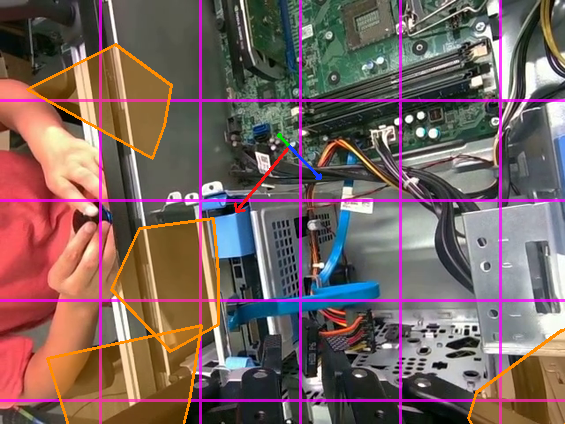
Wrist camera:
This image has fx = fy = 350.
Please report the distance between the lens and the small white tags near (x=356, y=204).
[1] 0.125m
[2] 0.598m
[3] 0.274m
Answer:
3
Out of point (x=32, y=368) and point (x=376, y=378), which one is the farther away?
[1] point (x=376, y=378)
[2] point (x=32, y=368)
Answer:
2
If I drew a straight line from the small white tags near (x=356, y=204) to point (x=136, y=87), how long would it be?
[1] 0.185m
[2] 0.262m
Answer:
1
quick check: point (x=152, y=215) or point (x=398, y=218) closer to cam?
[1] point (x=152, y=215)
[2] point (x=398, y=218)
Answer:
1
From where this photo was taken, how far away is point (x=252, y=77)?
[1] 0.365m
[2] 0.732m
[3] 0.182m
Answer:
1
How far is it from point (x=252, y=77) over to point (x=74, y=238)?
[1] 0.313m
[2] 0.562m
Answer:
1
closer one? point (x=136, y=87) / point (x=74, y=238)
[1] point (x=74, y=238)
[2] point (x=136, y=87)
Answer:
2
